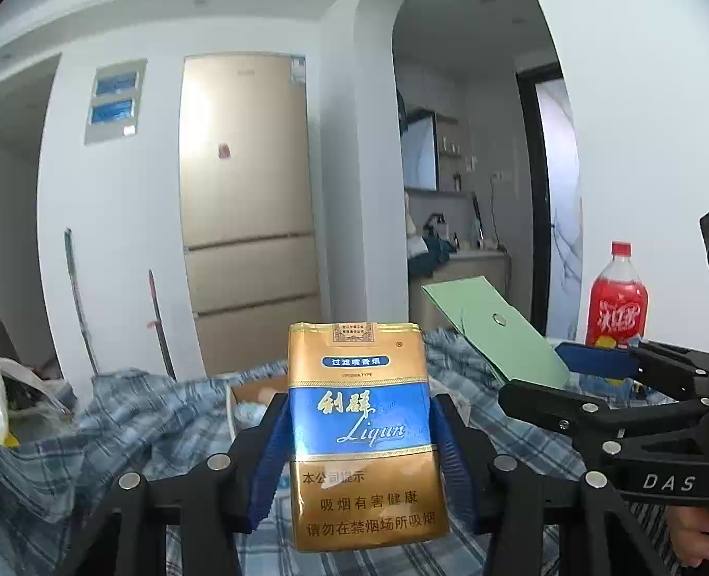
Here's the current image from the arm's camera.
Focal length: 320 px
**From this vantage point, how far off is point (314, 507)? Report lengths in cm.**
The photo places point (314, 507) at a depth of 8.6 centimetres.

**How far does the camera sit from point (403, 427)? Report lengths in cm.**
Relative to the camera, point (403, 427) sits at a depth of 10.6 centimetres.

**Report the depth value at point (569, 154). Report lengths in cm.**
In this image, the depth of point (569, 154) is roughly 156.2 centimetres.

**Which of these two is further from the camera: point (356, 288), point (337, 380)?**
In this photo, of point (356, 288) and point (337, 380), the more distant one is point (356, 288).

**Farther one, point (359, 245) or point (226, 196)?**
In this photo, of point (359, 245) and point (226, 196), the more distant one is point (359, 245).

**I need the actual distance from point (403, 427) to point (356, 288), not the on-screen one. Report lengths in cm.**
Taking depth into account, point (403, 427) and point (356, 288) are 148.9 centimetres apart.

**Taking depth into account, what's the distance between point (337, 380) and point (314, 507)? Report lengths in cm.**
Measured point to point, point (337, 380) and point (314, 507) are 4.8 centimetres apart.

